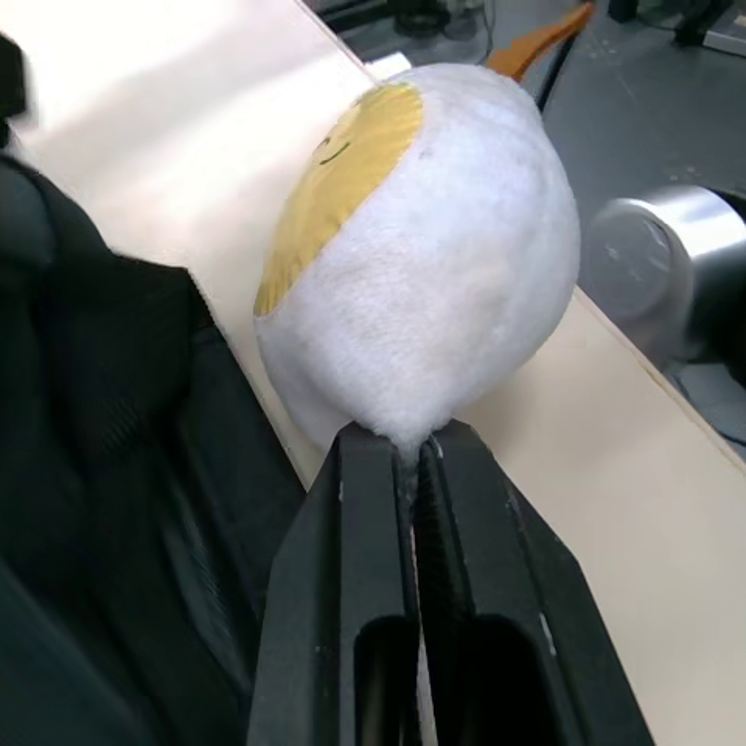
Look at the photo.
What's the minimum gripper opening that fits around the plush egg seen at 431,250? Report lengths in cm. Number only.

6.2

camera to the plush egg seen at 431,250 distance pls
Report lengths in cm. Number only.

8.6

